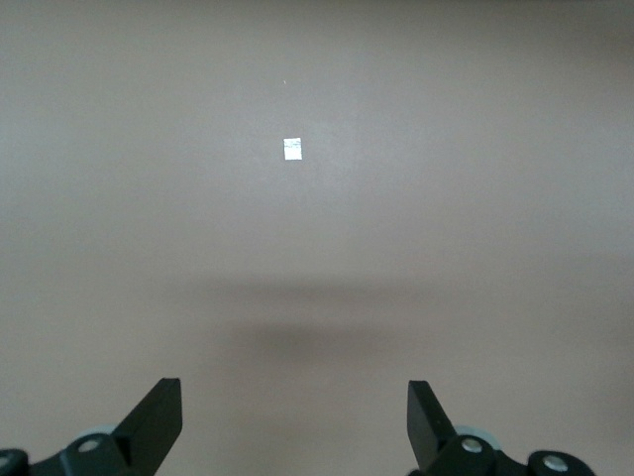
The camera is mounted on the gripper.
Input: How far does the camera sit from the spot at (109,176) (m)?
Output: around 0.548 m
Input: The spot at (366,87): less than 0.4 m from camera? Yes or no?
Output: no
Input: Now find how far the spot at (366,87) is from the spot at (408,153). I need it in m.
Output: around 0.109 m
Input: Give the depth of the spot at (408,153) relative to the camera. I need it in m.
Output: around 0.545 m
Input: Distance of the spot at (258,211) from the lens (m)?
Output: around 0.554 m
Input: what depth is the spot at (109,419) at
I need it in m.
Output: around 0.588 m
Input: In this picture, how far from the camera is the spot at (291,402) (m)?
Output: around 0.585 m
